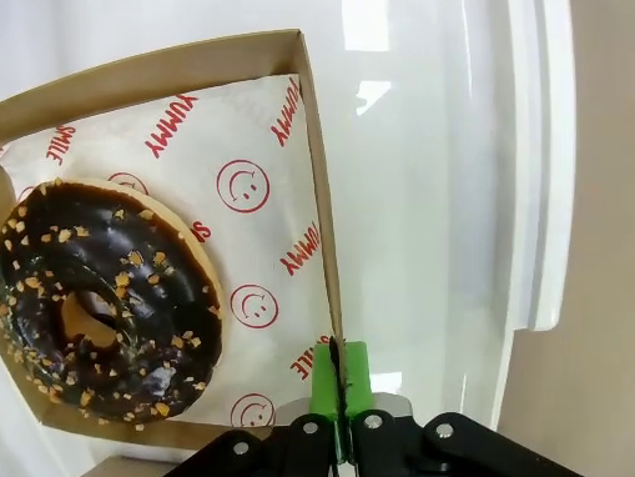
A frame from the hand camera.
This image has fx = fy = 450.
Q: Check whether the distance from the camera to the point at (114, 211) exceeds 0.3 m.
A: Nope
Q: How far into the scene is the point at (41, 242), counting from the camera, in m?
A: 0.129 m
Q: Looking at this photo, what's the depth of the point at (619, 229), in m?
A: 0.154 m
Q: I need to know which of the point at (363, 466) and the point at (134, 90) is farther from the camera.
A: The point at (134, 90)
